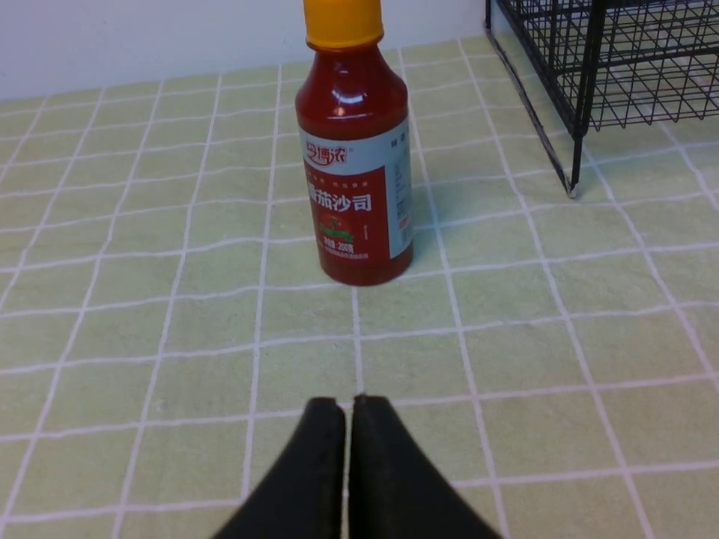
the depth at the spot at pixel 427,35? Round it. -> Maybe 56 cm.
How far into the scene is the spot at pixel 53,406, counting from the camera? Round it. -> Depth: 31 cm.
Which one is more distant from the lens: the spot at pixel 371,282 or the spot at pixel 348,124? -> Looks like the spot at pixel 371,282.
